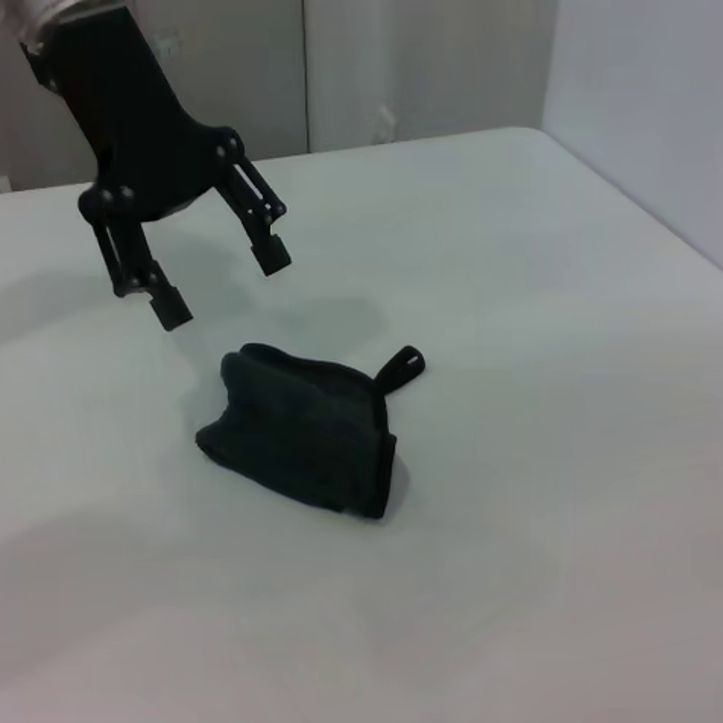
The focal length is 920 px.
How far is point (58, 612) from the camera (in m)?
0.409
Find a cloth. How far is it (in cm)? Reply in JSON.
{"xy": [304, 427], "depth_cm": 47.3}
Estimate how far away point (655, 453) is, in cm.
49.8
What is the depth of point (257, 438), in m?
0.481
